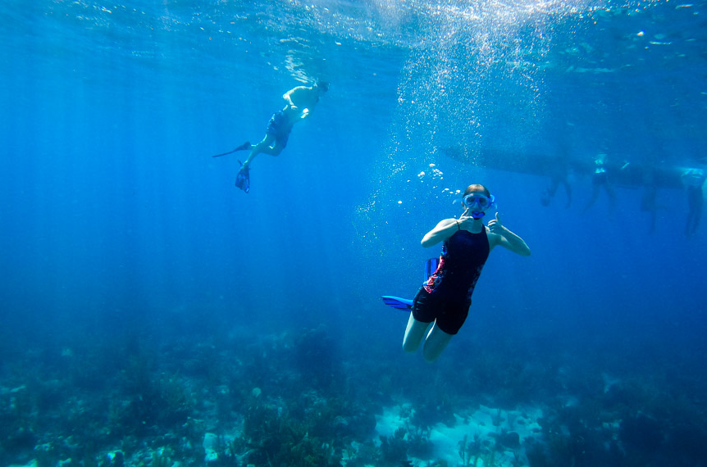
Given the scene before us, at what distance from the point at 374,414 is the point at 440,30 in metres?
12.3

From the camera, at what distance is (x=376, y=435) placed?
9.48 m

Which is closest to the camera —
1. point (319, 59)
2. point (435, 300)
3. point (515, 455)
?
point (435, 300)

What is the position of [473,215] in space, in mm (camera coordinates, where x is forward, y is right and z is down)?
(3610, 1183, -182)

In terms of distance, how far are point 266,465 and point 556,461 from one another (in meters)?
6.57

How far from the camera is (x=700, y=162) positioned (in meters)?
22.9

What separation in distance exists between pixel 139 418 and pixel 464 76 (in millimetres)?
16622

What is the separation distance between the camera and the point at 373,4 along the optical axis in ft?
37.2

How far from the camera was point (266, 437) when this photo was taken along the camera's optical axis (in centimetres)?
763

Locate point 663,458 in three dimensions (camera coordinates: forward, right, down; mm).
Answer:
(9360, 7661, 5539)

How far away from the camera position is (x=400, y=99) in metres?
22.1

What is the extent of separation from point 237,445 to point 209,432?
4.72 feet

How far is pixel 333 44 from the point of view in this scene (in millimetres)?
15038

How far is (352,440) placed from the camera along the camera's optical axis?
8989mm

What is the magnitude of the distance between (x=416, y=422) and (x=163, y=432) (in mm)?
6331

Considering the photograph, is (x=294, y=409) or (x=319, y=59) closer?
(x=294, y=409)

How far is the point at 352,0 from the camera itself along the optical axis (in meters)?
11.3

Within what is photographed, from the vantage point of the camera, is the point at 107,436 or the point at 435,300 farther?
the point at 107,436

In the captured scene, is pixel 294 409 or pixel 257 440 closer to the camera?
pixel 257 440

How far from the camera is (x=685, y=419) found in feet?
34.9

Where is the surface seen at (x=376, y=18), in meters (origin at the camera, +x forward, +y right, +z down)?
(12.22, 0.80, -7.37)

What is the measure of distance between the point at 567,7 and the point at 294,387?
13.3 m

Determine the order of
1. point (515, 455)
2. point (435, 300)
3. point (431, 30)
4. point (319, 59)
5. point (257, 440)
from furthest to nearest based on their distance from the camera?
1. point (319, 59)
2. point (431, 30)
3. point (515, 455)
4. point (257, 440)
5. point (435, 300)
